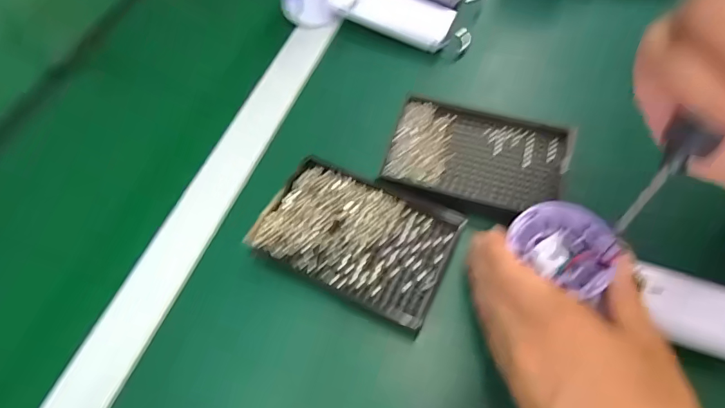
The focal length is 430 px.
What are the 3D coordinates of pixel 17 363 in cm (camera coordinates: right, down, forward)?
(-68.6, 31.8, 83.2)

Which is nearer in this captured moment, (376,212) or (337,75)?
(376,212)

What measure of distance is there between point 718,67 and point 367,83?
34.2 centimetres

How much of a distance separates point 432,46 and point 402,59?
0.112 feet

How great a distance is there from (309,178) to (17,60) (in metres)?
0.93

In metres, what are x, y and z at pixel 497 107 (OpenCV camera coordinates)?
(0.135, -0.097, 0.441)

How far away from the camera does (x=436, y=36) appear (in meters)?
0.42

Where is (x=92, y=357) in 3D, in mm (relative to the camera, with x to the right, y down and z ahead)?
(-191, 109, 297)

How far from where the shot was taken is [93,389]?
28.6 cm

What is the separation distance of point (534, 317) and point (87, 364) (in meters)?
0.29

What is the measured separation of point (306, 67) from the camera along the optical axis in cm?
46.0

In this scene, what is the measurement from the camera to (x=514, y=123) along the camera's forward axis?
1.211 ft

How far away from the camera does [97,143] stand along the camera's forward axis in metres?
0.50

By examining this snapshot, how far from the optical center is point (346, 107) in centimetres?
49.3

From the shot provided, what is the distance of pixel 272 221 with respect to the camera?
0.32 m

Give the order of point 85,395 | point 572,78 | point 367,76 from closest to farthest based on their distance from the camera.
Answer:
point 85,395, point 572,78, point 367,76

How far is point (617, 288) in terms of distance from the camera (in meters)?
0.26

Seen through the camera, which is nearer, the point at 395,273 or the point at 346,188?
the point at 395,273

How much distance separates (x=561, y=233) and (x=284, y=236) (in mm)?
191

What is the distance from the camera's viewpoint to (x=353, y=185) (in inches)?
13.44

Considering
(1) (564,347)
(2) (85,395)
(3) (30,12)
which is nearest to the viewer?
(1) (564,347)

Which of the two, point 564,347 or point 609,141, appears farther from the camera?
point 609,141

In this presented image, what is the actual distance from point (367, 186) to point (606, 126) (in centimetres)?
24.7
